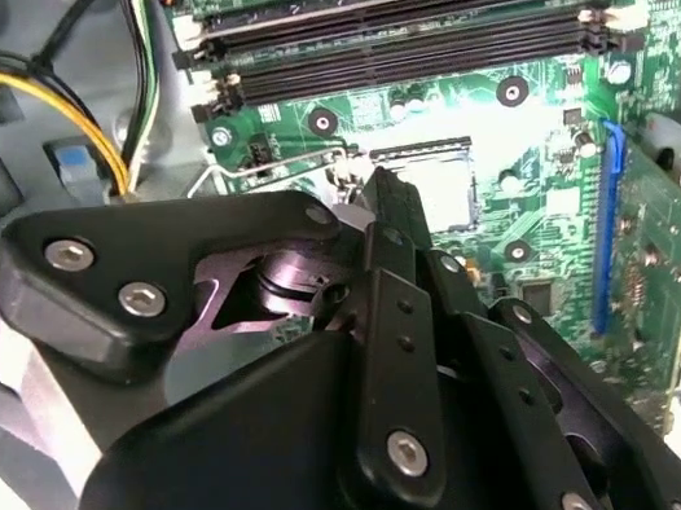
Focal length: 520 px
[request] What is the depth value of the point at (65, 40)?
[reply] 20.8 cm
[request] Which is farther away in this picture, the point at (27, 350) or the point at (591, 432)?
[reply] The point at (591, 432)
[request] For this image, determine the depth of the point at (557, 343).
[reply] 11.6 cm
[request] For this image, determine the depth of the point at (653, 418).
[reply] 19.3 cm
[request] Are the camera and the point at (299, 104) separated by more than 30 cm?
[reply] Nope
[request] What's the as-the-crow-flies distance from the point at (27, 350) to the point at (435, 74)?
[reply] 16.2 cm
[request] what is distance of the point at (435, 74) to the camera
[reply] 18.8 cm
